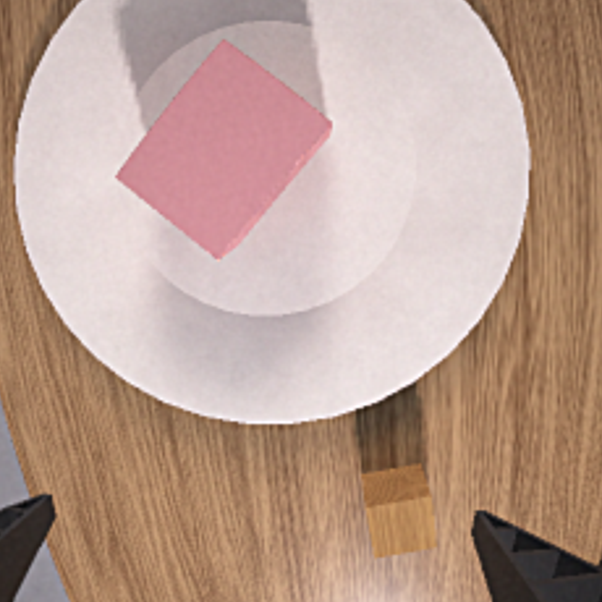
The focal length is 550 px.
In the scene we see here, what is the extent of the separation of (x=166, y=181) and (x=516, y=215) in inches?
6.10

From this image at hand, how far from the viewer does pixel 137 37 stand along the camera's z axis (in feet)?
0.755

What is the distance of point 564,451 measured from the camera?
0.277 meters

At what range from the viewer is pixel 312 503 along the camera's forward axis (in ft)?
0.944

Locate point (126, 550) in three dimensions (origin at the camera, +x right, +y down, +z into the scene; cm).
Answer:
(-10.8, 15.3, 30.0)

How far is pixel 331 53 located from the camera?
23.5cm

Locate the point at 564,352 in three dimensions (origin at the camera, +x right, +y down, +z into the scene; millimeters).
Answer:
(139, 25, 265)

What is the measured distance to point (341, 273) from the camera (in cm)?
25.6

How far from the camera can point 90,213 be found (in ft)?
0.816

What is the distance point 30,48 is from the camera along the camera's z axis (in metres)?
0.240

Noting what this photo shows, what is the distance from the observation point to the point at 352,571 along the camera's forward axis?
29.7 cm
